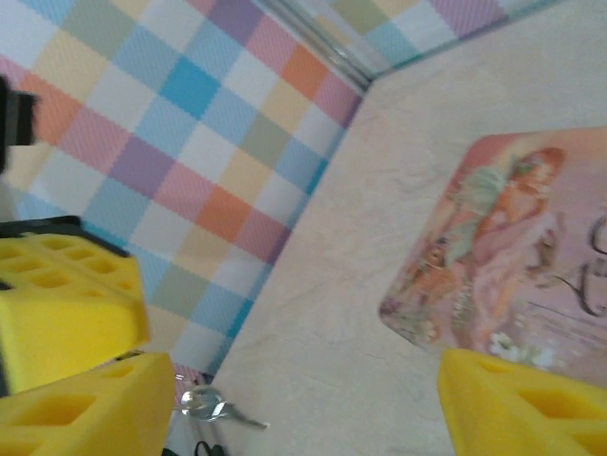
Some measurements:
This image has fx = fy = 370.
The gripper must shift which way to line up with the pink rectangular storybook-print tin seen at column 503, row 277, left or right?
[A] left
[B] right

[B] right

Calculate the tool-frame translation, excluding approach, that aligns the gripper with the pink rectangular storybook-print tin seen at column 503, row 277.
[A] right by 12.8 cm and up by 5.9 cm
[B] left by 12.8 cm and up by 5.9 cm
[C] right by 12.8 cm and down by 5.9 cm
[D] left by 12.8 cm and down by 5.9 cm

[C] right by 12.8 cm and down by 5.9 cm

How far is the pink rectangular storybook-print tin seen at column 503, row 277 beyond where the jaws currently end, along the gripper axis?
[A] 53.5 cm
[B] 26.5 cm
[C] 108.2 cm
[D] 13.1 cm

[D] 13.1 cm

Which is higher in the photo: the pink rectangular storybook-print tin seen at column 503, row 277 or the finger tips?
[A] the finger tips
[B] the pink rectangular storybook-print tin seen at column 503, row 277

[B] the pink rectangular storybook-print tin seen at column 503, row 277

